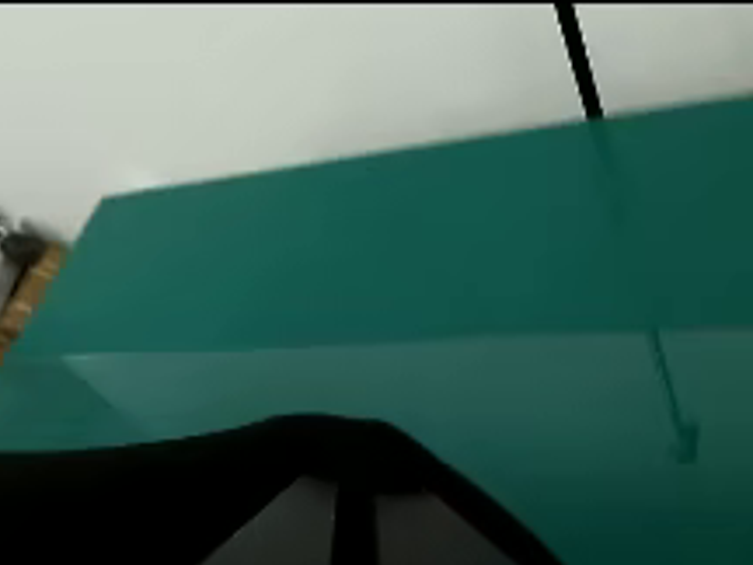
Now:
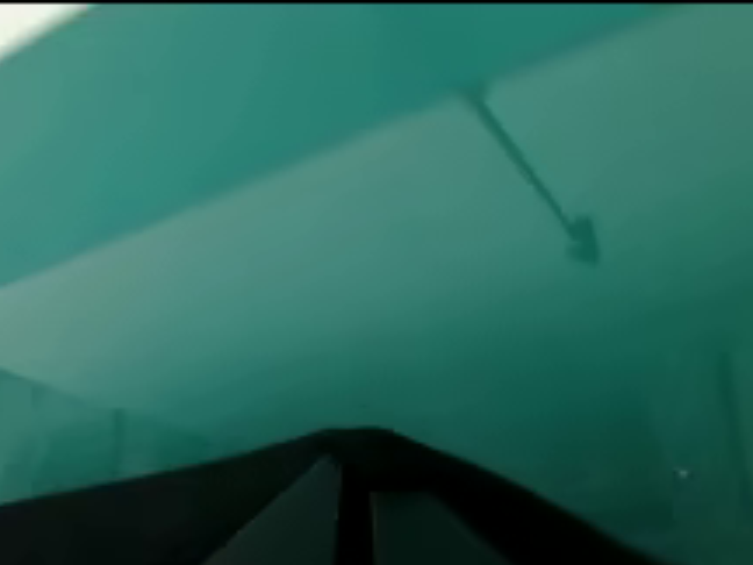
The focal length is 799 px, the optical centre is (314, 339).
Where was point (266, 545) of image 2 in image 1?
on the gripper
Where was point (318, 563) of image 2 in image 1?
on the gripper
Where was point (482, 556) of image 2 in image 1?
on the gripper
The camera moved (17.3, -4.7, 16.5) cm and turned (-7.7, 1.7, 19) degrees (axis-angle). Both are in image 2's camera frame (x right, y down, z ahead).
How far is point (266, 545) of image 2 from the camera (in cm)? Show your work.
Match in image 1: it moves with the camera, so can't triangulate
Depth ≈ 12.0 cm
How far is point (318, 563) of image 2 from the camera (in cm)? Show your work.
Match in image 1: it moves with the camera, so can't triangulate
Depth ≈ 11.6 cm
